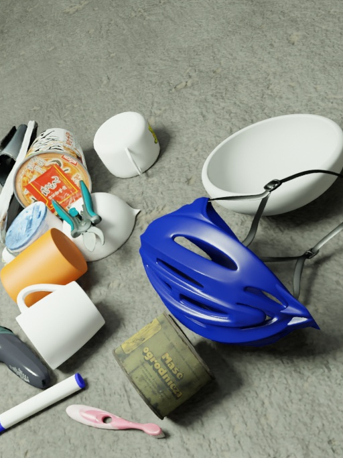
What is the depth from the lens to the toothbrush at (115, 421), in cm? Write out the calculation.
Edges: (66, 409), (164, 436)
True span across the view ≈ 11.5 cm
Apparent span = √((164 − 66)² + (436 − 409)²) = 102 px
Focal length ≈ 610 px
Distance = focal length × true span / apparent span = 610 × 11.5 / 102 = 68.8 cm
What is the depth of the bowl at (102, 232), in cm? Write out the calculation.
Edges: (138, 209), (86, 261)
True span across the view ≈ 10.8 cm
Apparent span = √((138 − 86)² + (261 − 209)²) = 74 px
Distance = focal length × true span / apparent span = 610 × 10.8 / 74 = 89.0 cm
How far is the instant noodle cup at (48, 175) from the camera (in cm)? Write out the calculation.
Edges: (54, 127), (54, 212)
True span across the view ≈ 13.8 cm
Apparent span = 212 − 127 = 85 px
Distance = focal length × true span / apparent span = 610 × 13.8 / 85 = 99.0 cm
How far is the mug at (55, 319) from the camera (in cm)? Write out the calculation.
Edges: (27, 286), (76, 352)
True span across the view ≈ 10.6 cm
Apparent span = √((76 − 27)² + (352 − 286)²) = 82 px
Distance = focal length × true span / apparent span = 610 × 10.6 / 82 = 78.9 cm
